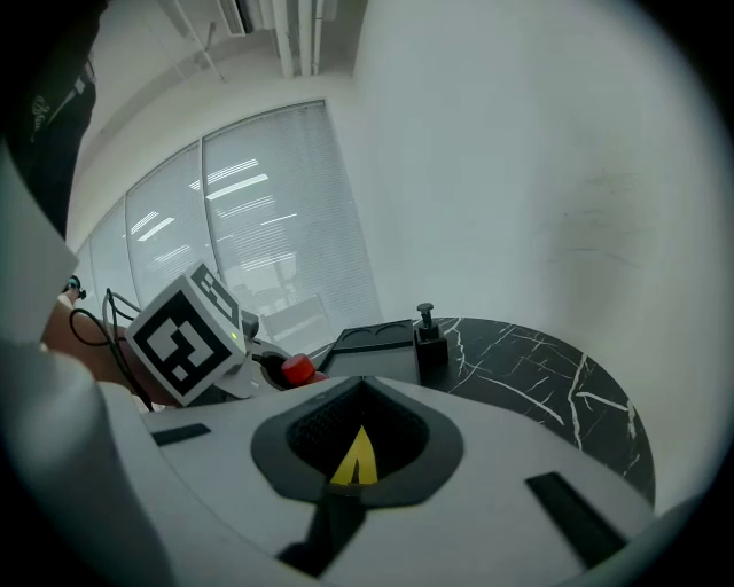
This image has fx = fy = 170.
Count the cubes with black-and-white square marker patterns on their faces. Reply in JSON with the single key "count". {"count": 1}
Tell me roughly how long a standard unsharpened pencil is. About 19 centimetres
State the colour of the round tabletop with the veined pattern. Black with white veins
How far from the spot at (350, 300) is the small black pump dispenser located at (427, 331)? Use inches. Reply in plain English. About 36.4 inches, straight-line.
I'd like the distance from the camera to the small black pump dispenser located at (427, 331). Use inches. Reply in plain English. Its depth is about 14.5 inches.
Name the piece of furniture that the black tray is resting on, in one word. Table
